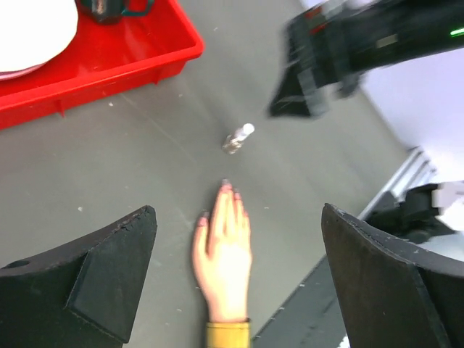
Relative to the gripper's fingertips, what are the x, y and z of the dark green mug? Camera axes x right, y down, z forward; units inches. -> (-7.7, -10.4, 10.6)
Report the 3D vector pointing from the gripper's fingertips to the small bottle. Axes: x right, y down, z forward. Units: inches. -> (-0.1, -2.9, 12.4)
